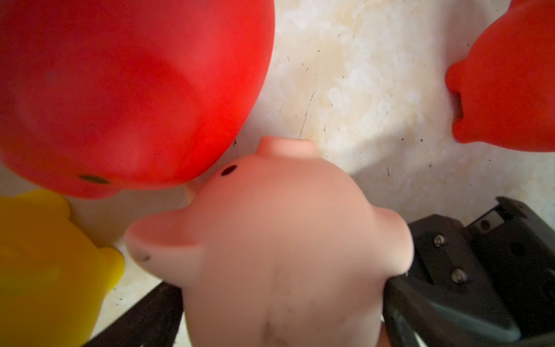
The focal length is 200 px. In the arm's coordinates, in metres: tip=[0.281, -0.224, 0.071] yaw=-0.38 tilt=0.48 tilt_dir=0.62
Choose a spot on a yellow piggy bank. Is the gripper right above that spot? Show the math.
Yellow piggy bank: at (58, 275)
Going straight down, the gripper lands at: (280, 282)
Offset right in the image: about -0.092 m
Offset up in the image: about 0.012 m
Image right, in the arm's axes = (cos(yaw), sin(yaw)) = (cos(-0.38), sin(-0.38)) = (0.929, -0.371)
Image up, in the arm's axes = (-sin(yaw), cos(yaw)) = (0.371, 0.929)
Move = offset right * image right + offset up * image up = -0.092 * (0.929, -0.371) + 0.012 * (0.371, 0.929) = (-0.081, 0.045) m
Goal = tip + move = (0.281, -0.224) + (-0.081, 0.045) = (0.200, -0.179) m
Distance to move = sqrt((-0.081)^2 + 0.045^2) = 0.093 m
Lined up (within 0.02 m)? 0.093 >= 0.02, so no
